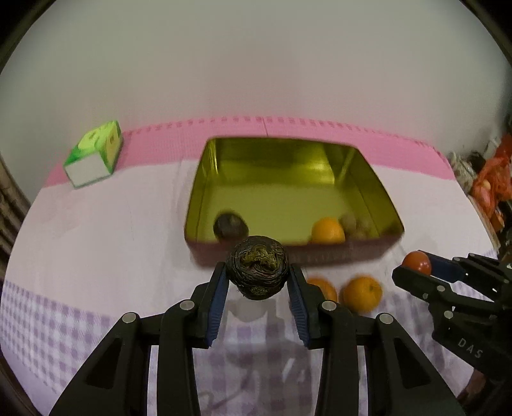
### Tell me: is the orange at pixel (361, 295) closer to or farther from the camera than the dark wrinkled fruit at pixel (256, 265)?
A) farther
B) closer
A) farther

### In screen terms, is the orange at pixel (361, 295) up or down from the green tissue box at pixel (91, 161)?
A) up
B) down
B) down

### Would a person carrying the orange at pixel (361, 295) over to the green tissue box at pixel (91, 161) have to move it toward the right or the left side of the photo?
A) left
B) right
A) left

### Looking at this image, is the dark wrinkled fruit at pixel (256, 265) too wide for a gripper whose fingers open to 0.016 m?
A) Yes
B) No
A) Yes

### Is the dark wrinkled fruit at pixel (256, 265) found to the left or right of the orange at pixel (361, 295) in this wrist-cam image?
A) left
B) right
A) left

